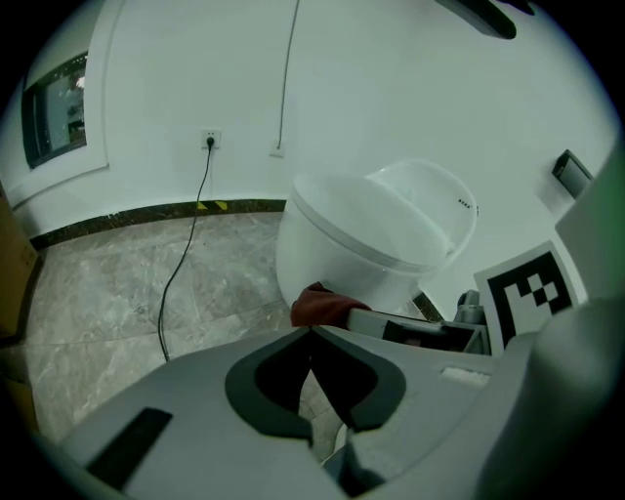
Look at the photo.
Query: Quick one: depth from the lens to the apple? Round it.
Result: There isn't an apple in this view.
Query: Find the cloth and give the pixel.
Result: (322,306)
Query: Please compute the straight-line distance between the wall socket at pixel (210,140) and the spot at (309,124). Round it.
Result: Approximately 51 cm.
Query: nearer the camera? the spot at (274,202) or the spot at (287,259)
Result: The closer one is the spot at (287,259).
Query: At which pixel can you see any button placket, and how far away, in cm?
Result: No button placket in view, so I can't say.
